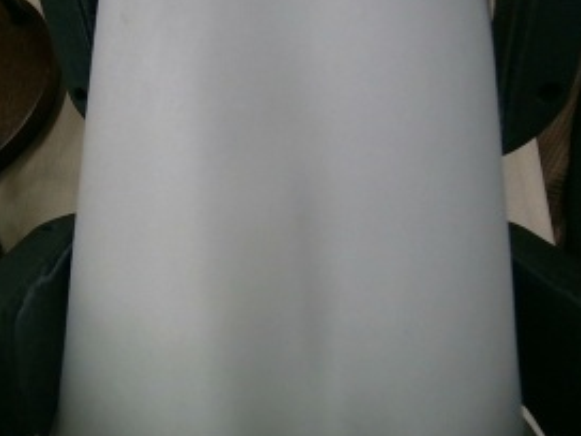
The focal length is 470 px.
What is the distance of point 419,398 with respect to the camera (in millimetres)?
53

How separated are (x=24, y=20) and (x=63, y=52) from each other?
5.67 inches

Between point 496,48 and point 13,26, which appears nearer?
point 496,48

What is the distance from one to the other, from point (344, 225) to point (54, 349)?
1.74 inches

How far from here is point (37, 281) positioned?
0.06 meters

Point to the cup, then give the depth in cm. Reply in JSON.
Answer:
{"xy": [289, 165], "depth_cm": 5.1}

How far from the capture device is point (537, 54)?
0.07 m

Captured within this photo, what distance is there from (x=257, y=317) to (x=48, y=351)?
0.03 m

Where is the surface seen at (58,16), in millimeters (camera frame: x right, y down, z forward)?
(-42, -37, 79)

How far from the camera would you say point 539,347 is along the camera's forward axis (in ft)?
0.22

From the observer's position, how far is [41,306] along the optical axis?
0.06 m

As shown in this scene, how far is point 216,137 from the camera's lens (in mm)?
51

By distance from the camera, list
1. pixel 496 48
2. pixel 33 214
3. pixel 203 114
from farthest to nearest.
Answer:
pixel 33 214 → pixel 496 48 → pixel 203 114

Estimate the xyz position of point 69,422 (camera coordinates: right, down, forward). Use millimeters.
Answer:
(-29, 27, 58)

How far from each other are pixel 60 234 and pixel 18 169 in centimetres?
13.4

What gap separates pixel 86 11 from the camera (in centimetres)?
7.9

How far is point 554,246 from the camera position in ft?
0.24

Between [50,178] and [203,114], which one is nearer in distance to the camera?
[203,114]
